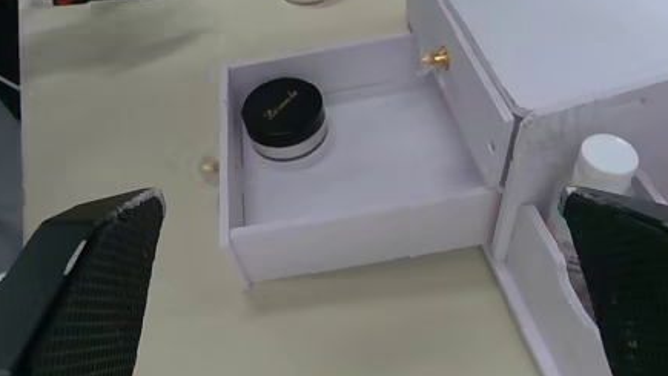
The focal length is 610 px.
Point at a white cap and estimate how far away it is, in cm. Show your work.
Location: (607, 164)
Endpoints: (579, 157), (636, 168)
Apparent size = √((636 - 579)² + (168 - 157)²) = 58 px
Physical size ≈ 2.1 cm
Distance = focal length × physical size / apparent size = 610 × 2.1 / 58 = 22.1 cm
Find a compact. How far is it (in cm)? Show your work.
Location: (283, 114)
Endpoints: (275, 80), (295, 158)
Apparent size = √((295 - 275)² + (158 - 80)²) = 81 px
Physical size ≈ 5.2 cm
Distance = focal length × physical size / apparent size = 610 × 5.2 / 81 = 39.2 cm
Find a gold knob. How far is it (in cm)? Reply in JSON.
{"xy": [439, 57], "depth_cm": 32.3}
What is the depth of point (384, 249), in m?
0.329
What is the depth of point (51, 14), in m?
0.538
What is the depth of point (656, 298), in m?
0.077
